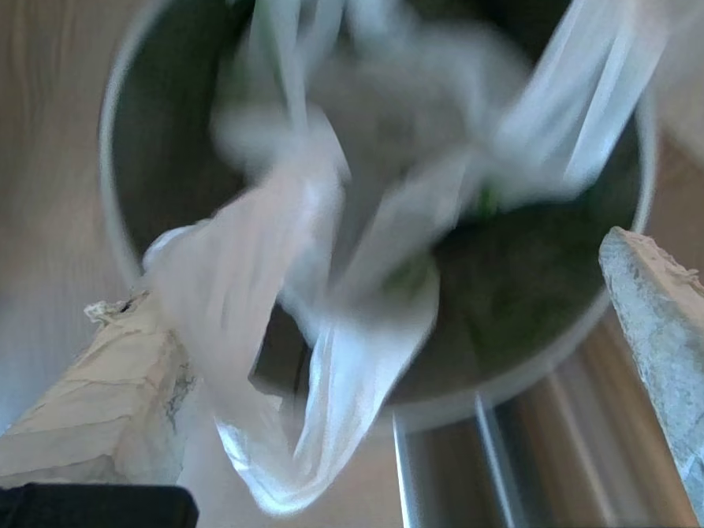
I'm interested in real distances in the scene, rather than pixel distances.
Compute the norm of the vector from the point at (698, 187) to the point at (677, 247). 0.067 m.
Which is farther away in this picture, the point at (591, 403) or the point at (698, 187)? The point at (698, 187).
I'd like to know the distance between the point at (591, 403) and the point at (698, 224). 0.309 m.
Would you say the point at (331, 513) sits under 0.5 m away from the camera? Return a boolean. False
